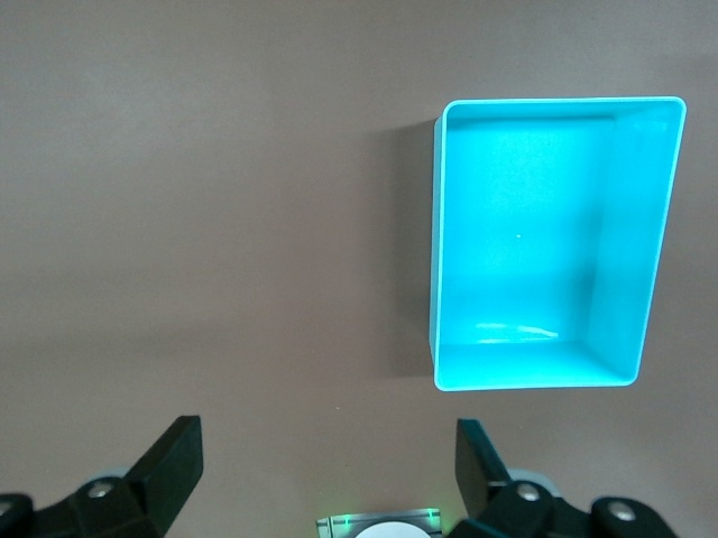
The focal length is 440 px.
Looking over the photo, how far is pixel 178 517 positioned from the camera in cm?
67.7

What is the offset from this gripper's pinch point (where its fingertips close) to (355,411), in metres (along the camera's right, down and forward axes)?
(0.001, 0.145, 0.465)

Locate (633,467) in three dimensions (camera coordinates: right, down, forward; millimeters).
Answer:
(420, 306, 665)

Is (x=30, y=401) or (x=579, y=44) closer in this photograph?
(x=579, y=44)

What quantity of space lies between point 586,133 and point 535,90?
0.084 meters

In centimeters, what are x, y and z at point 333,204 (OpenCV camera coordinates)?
(-3.5, -8.3, 54.5)

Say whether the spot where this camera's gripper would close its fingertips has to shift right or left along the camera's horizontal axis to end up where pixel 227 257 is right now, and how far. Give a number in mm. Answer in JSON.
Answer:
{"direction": "left", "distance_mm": 163}

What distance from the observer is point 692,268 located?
57.6 cm

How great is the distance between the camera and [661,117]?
0.450 m

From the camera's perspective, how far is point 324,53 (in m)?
0.497

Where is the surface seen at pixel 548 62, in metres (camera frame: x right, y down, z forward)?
(0.218, -0.244, 0.503)

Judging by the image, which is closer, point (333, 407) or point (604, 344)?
point (604, 344)

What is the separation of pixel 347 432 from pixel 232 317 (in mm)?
238

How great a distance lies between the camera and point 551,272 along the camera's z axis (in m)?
0.574

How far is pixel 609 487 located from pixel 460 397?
296 mm

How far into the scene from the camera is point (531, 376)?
51.7 cm

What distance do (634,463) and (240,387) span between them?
608 millimetres

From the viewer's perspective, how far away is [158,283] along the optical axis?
22.43 inches

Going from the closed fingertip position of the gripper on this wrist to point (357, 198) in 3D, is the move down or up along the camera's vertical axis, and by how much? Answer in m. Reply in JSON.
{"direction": "up", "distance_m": 0.150}

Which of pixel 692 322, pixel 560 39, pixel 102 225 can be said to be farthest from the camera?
pixel 692 322

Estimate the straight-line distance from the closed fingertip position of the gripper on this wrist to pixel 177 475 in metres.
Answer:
0.056

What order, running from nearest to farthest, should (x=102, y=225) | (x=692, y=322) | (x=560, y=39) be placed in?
(x=560, y=39) → (x=102, y=225) → (x=692, y=322)

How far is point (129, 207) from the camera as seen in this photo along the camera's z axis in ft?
1.778

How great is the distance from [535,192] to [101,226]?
552mm

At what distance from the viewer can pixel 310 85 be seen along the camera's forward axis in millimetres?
506

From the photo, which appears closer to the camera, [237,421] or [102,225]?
[102,225]

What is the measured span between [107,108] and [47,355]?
0.350 m
